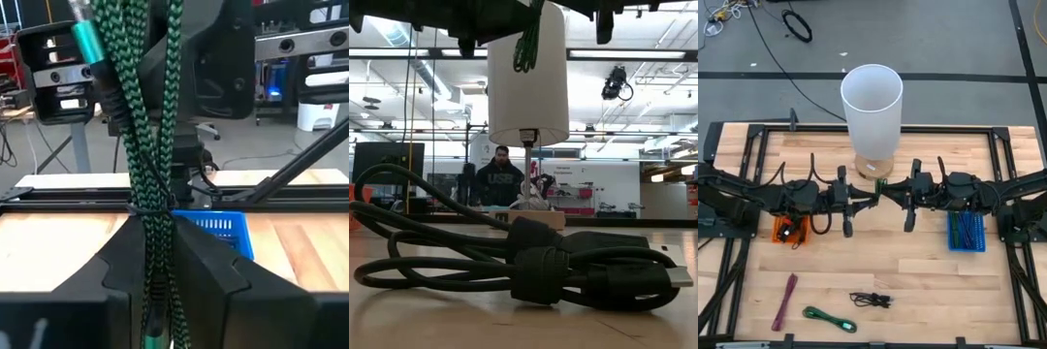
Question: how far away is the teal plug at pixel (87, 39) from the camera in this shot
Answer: 8.4 cm.

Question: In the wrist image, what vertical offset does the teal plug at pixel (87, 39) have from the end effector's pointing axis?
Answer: Up: 6.1 cm.

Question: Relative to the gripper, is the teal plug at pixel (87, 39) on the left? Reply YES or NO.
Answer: YES.

